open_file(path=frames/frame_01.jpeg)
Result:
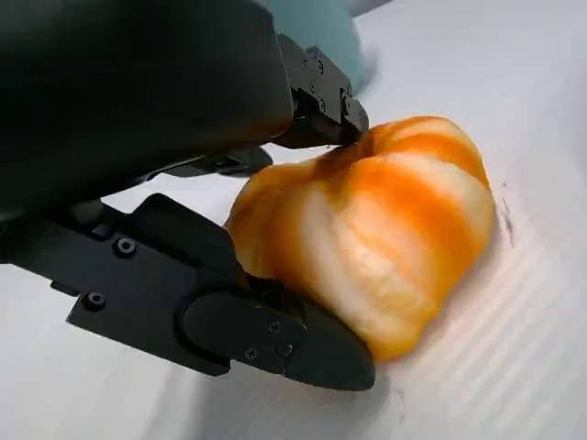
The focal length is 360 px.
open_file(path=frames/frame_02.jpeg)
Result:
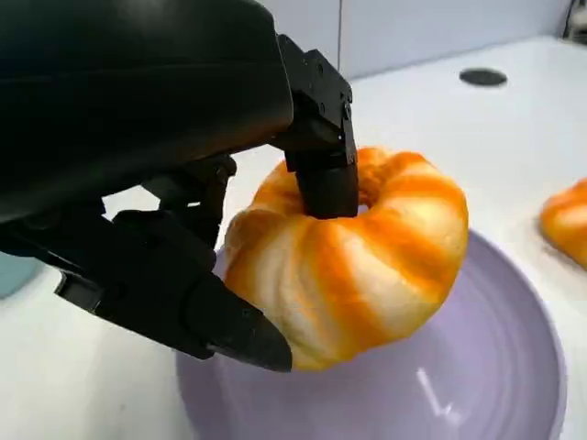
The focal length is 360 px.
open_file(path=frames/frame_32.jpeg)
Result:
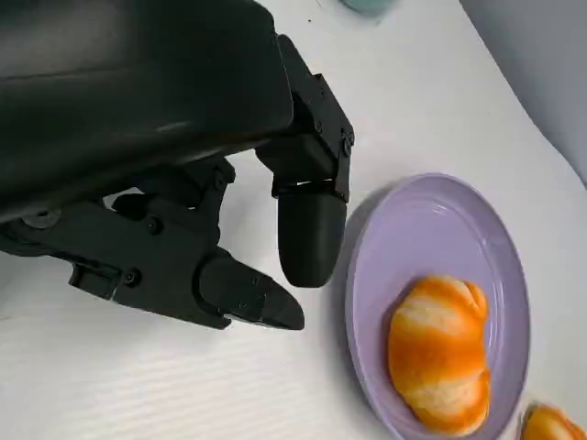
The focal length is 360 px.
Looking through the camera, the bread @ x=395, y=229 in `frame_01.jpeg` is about 9 cm away.
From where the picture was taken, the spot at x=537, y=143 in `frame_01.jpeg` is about 13 cm away.
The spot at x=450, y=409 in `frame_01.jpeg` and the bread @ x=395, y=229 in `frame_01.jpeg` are 5 cm apart.
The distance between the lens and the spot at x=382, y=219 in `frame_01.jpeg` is 10 cm.
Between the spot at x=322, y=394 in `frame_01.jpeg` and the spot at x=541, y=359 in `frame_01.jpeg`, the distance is 6 cm.
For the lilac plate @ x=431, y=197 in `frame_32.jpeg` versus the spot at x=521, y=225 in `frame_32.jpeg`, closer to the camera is the lilac plate @ x=431, y=197 in `frame_32.jpeg`.
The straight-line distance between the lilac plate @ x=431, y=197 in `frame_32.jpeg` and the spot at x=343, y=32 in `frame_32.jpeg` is 14 cm.
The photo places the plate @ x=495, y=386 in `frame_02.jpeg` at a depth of 18 cm.
